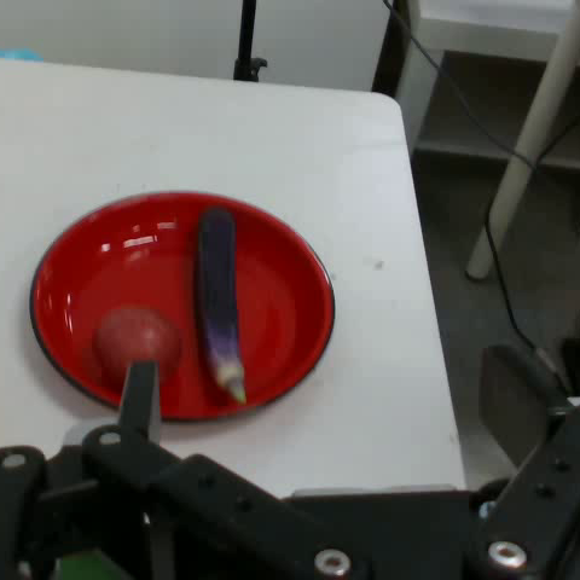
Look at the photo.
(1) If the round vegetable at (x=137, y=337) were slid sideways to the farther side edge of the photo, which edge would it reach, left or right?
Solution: Right.
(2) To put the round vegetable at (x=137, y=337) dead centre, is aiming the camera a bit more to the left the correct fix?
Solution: Yes.
